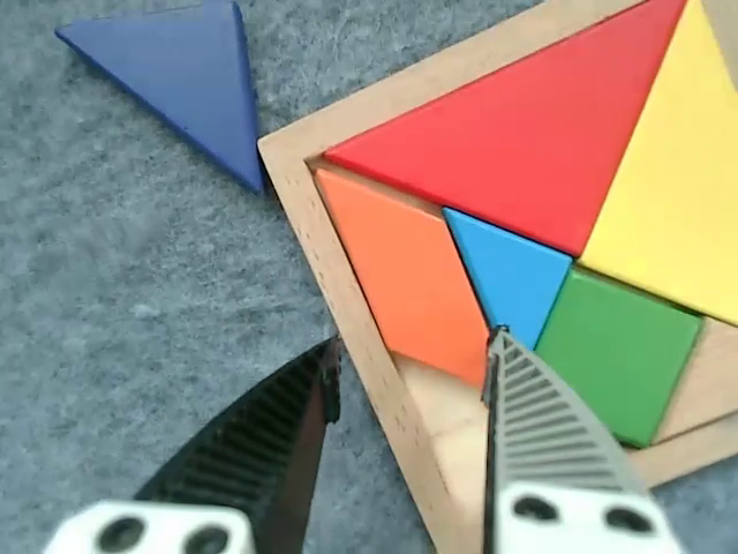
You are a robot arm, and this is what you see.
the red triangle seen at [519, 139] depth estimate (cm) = 13
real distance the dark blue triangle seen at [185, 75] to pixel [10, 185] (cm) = 6
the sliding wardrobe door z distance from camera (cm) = not visible
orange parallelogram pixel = [405, 277]
